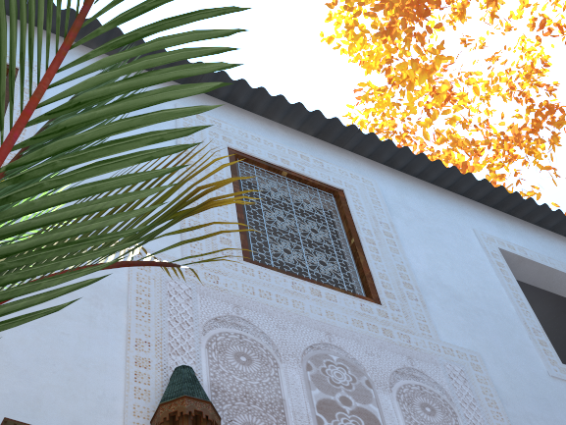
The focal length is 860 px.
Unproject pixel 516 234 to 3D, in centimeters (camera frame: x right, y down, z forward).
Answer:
(139, 13, 507)

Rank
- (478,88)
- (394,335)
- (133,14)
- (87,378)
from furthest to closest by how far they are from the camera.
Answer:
(478,88) > (394,335) > (87,378) > (133,14)

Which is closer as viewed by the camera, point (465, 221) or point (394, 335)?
point (394, 335)

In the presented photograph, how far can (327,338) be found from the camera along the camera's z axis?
10.5 feet

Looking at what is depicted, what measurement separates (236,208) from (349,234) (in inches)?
24.5

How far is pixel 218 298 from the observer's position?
3108 millimetres

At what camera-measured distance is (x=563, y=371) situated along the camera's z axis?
12.7ft

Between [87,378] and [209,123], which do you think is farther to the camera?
[209,123]

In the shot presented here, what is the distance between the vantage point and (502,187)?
5.16 meters

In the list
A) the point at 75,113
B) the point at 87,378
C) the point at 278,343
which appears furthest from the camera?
the point at 278,343

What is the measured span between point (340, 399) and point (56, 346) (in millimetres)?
983

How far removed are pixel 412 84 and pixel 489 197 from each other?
4.53 m

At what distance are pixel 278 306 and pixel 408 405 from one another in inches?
24.2

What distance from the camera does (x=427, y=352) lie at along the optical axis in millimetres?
3451

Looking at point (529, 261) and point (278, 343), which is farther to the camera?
point (529, 261)

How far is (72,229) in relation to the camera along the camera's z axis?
920mm

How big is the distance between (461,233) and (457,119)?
438 cm

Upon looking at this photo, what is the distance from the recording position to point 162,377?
2617 millimetres

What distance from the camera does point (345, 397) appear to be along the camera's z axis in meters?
2.95

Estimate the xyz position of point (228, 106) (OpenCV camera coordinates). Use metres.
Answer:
(-0.29, -0.55, 4.66)

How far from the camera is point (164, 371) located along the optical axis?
8.68 feet

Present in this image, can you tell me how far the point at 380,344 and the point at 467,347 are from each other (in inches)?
20.4

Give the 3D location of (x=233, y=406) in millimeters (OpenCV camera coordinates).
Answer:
(-154, 607, 2648)
